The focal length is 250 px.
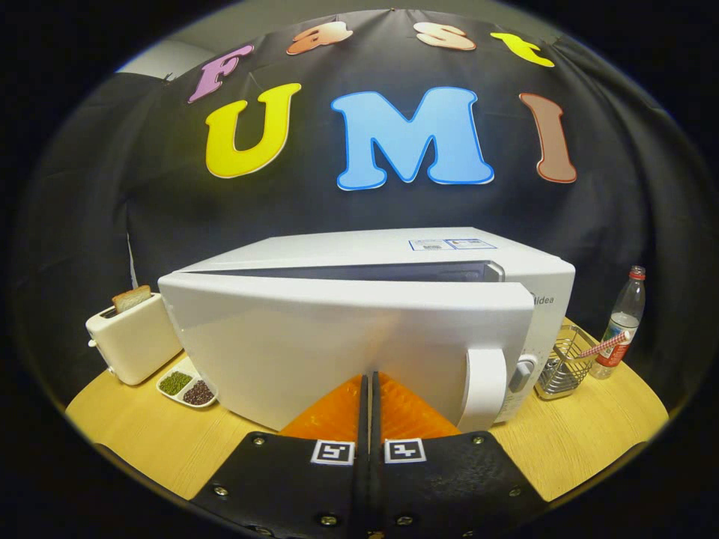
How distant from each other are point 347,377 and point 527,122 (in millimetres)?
681

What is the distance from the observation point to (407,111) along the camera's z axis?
1.459 ft

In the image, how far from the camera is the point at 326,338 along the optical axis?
133 mm

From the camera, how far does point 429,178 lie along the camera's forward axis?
1.605 ft

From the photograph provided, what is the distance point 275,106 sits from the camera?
19.06 inches

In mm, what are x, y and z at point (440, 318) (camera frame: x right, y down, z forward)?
(39, 27, 112)

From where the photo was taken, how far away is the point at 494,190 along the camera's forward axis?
0.46 metres

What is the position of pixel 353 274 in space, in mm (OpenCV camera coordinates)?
(-4, 4, 178)

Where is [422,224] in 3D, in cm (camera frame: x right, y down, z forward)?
(13.9, -11.6, 52.2)

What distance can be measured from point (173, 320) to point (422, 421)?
0.24 meters

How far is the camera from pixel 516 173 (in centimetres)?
43.2

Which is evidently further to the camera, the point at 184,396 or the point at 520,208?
the point at 520,208

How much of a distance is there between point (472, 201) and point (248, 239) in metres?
0.55

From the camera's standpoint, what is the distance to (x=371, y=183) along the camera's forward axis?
516 millimetres

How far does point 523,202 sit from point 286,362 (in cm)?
57.5

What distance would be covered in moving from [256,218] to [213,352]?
1.542 feet

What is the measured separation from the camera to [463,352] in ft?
0.38

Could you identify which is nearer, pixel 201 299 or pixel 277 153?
pixel 201 299

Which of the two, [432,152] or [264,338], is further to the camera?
[432,152]

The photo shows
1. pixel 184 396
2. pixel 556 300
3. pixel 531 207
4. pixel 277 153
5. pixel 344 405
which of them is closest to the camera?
pixel 344 405

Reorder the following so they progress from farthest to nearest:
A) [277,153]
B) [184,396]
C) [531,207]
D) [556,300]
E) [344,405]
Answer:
[277,153] > [531,207] > [184,396] > [556,300] > [344,405]

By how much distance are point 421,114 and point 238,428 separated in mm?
754

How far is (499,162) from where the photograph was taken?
434 mm
